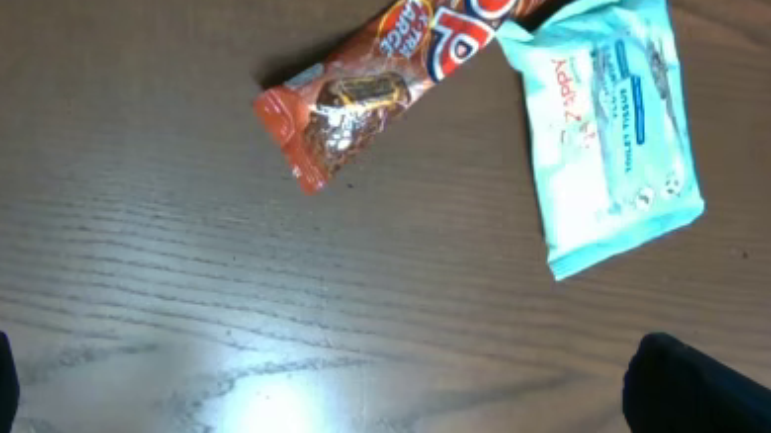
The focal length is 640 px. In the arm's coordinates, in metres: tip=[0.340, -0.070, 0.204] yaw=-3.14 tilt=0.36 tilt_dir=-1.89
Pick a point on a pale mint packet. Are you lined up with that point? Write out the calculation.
Pale mint packet: pixel (596, 62)
Where the gripper would land: (261, 161)
Error right in the picture ≈ 0.144 m
Error up in the picture ≈ 0.048 m
Picture right, in the arm's axes = (cos(yaw), sin(yaw)) = (cos(-3.14), sin(-3.14)) = (-1.000, -0.002)
Picture up, in the arm's axes = (-sin(yaw), cos(yaw)) = (0.002, -1.000)
Move = error right · picture right + error up · picture up = 0.144 · (-1.000, -0.002) + 0.048 · (0.002, -1.000) = (-0.144, -0.048) m
Target = tip + move = (0.340, -0.070) + (-0.144, -0.048) = (0.196, -0.118) m
Length of the move = √((-0.144)² + (-0.048)²) = 0.152 m
Lined up (within 0.02 m)? 0.152 ≥ 0.02, so no
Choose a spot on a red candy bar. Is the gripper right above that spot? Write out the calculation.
Red candy bar: pixel (337, 103)
Where the gripper would land: (261, 161)
Error right in the picture ≈ 0.032 m
Error up in the picture ≈ 0.029 m
Picture right, in the arm's axes = (cos(yaw), sin(yaw)) = (cos(-3.14), sin(-3.14)) = (-1.000, -0.002)
Picture up, in the arm's axes = (-sin(yaw), cos(yaw)) = (0.002, -1.000)
Move = error right · picture right + error up · picture up = 0.032 · (-1.000, -0.002) + 0.029 · (0.002, -1.000) = (-0.032, -0.029) m
Target = tip + move = (0.340, -0.070) + (-0.032, -0.029) = (0.308, -0.099) m
Length of the move = √((-0.032)² + (-0.029)²) = 0.043 m
Lined up (within 0.02 m)? 0.043 ≥ 0.02, so no
